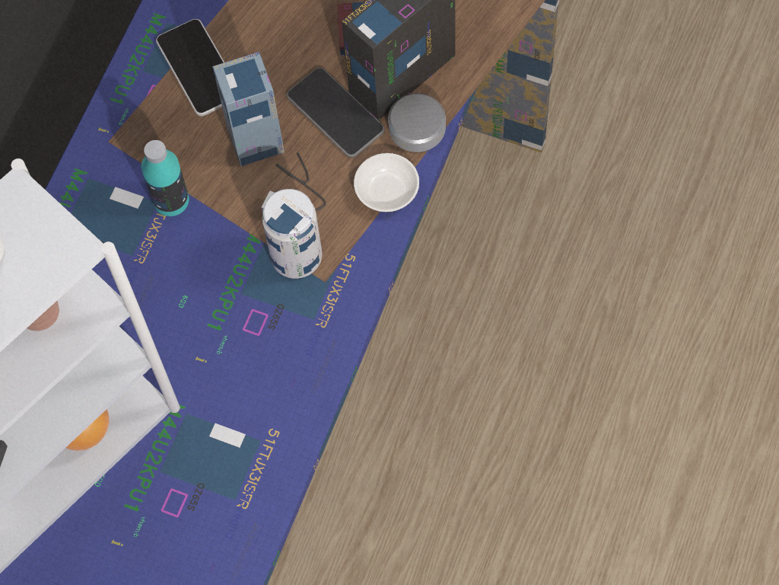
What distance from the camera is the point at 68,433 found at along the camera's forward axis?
236.9 centimetres

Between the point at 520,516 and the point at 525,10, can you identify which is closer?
the point at 525,10

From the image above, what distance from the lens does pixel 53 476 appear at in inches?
99.66

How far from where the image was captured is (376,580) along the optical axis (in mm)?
3421

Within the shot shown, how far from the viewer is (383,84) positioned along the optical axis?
8.745ft

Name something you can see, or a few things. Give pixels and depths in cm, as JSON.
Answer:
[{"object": "can", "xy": [417, 122], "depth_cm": 270.4}, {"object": "box", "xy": [249, 108], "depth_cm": 258.0}]

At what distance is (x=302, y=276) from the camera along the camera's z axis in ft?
8.666

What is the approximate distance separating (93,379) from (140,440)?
193 millimetres

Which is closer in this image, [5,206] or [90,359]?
[5,206]

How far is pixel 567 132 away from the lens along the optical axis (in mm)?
3776

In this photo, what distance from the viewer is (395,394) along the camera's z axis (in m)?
3.563

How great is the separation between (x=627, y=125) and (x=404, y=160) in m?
1.195

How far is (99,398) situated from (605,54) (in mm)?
1794

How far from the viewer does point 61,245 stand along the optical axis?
6.840 feet

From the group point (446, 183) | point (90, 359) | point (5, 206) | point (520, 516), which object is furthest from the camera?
point (446, 183)

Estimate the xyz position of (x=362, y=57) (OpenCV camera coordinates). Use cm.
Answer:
(-3.8, -33.3, 260.9)

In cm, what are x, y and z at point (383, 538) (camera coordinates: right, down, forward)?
(-1.1, 46.1, 345.2)

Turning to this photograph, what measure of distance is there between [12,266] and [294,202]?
547 millimetres
